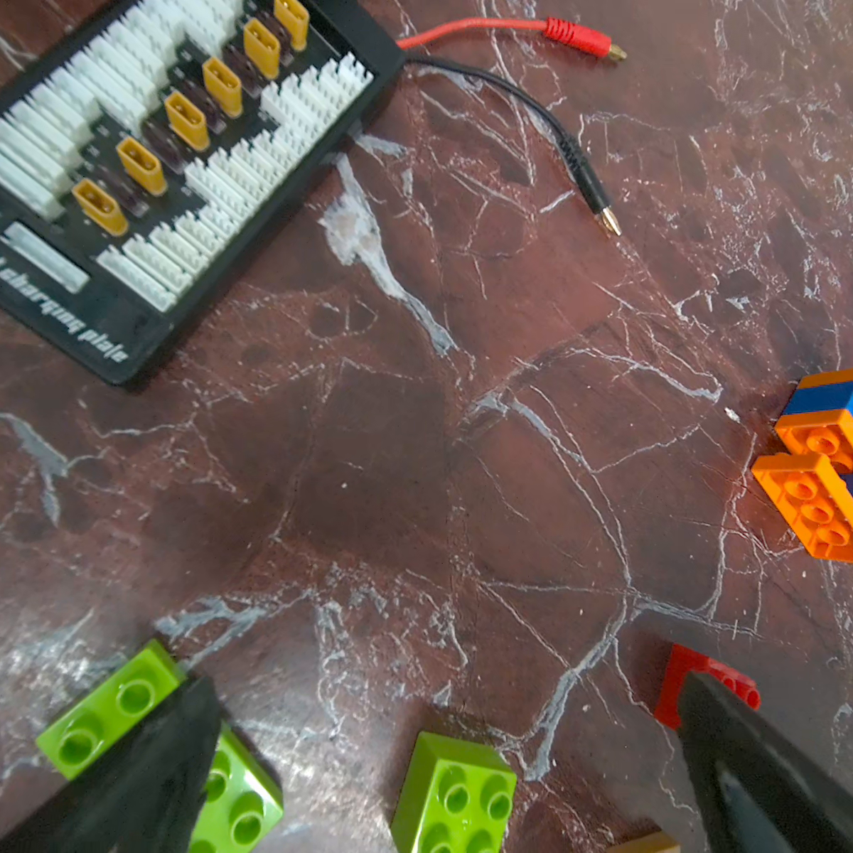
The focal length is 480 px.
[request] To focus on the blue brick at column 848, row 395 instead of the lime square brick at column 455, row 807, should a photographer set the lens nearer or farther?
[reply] Farther.
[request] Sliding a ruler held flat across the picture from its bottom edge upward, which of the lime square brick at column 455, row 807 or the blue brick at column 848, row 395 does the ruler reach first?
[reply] The lime square brick.
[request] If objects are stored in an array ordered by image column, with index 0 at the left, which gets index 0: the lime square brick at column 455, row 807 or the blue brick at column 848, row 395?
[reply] The lime square brick.
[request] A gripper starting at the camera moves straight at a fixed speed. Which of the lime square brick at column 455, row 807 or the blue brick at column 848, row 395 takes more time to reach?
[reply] The blue brick.
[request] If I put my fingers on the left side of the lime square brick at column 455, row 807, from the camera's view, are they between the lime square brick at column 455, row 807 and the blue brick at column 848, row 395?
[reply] No.
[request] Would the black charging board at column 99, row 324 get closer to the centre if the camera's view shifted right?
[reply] No.
